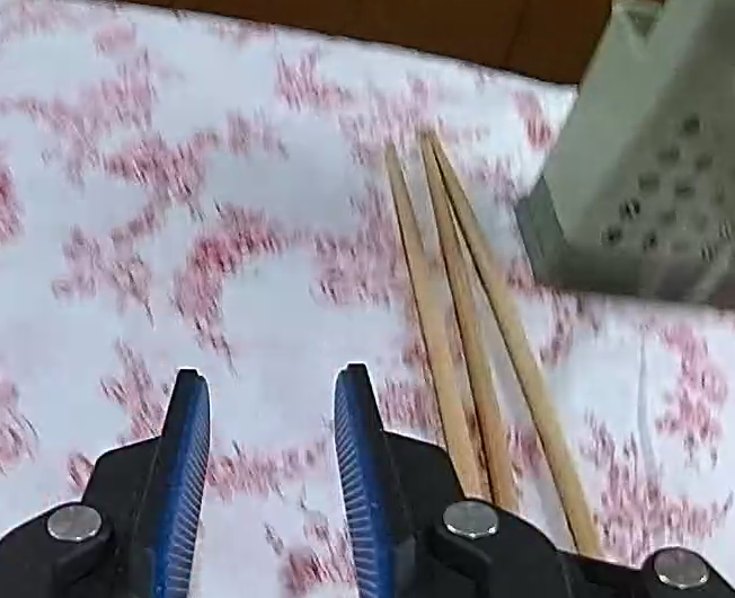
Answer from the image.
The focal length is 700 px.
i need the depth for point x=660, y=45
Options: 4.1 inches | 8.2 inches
8.2 inches
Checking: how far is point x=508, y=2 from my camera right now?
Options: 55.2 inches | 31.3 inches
55.2 inches
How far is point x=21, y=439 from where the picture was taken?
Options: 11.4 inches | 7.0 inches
7.0 inches
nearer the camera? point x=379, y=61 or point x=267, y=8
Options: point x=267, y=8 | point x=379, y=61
point x=379, y=61
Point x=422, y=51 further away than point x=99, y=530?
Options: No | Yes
Yes
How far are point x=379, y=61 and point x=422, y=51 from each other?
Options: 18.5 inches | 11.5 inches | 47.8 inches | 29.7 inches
47.8 inches
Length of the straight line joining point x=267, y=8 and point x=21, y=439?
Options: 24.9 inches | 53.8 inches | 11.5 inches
53.8 inches
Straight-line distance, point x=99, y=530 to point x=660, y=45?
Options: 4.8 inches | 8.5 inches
8.5 inches
